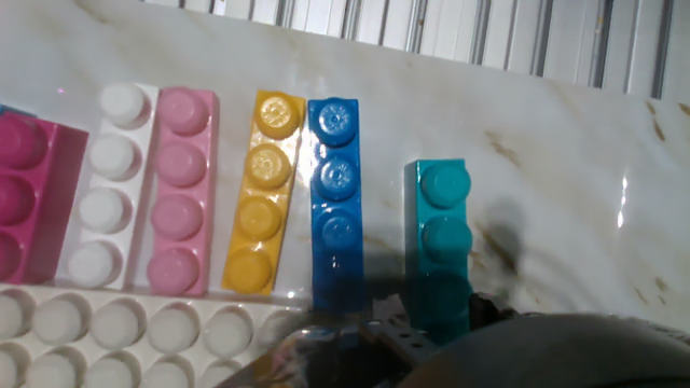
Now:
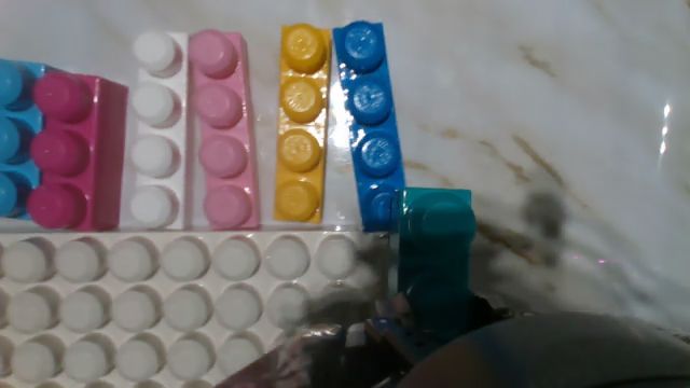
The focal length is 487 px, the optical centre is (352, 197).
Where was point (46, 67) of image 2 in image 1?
[5, 109]
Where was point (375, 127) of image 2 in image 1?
[339, 203]
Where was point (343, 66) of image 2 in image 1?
[314, 139]
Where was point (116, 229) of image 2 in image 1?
[50, 284]
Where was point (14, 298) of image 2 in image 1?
out of view
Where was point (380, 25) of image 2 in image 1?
[355, 102]
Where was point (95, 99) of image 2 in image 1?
[49, 144]
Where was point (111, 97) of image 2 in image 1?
[67, 145]
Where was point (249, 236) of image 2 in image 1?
[192, 304]
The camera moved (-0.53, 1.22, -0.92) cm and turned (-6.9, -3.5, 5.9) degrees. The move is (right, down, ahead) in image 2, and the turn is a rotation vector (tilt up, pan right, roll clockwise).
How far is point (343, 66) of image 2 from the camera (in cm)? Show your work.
Same point in image 1: (314, 139)
Lens distortion: small
Corrected for the turn = (314, 139) rotated by (6.9, 3.5, -5.9) degrees = (334, 82)
Disparity in y = 82 - 66 = 16 px
Pixels from centre = 82 - 197 = -115 px
Depth = (focal length * move down - pixels from centre * move ahead) / disparity = (487 * 1.22 - (-115) * (-0.92)) / 16 = (594.14 - 105.8) / 16 = 488.34 / 16 = 30.5 cm
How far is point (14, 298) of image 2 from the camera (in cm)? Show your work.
Same point in image 1: out of view, so can't triangulate
Depth by eye ~ 30.1 cm
